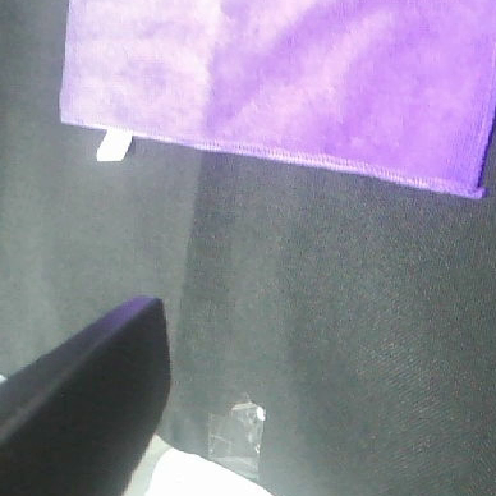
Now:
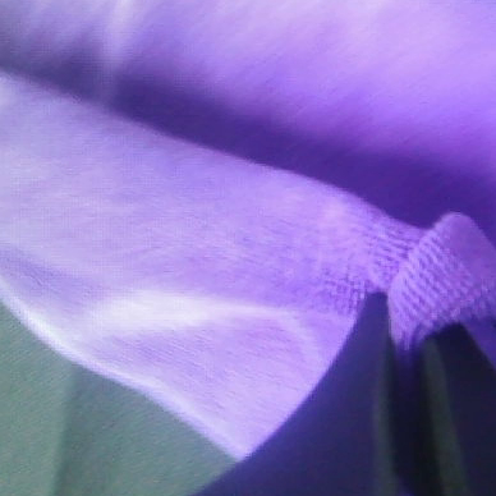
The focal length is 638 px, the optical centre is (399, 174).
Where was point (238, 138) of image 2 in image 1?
out of view
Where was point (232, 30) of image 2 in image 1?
out of view
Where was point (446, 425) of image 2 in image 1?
on the gripper
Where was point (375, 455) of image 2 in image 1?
on the gripper
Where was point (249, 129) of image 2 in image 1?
out of view
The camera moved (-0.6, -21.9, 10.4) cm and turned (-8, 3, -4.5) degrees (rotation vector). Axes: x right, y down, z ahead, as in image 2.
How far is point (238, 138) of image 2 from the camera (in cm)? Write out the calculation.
Same point in image 1: out of view, so can't triangulate
Depth ≈ 18.3 cm
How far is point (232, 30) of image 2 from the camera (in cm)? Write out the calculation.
Same point in image 1: out of view, so can't triangulate
Depth ≈ 18.3 cm
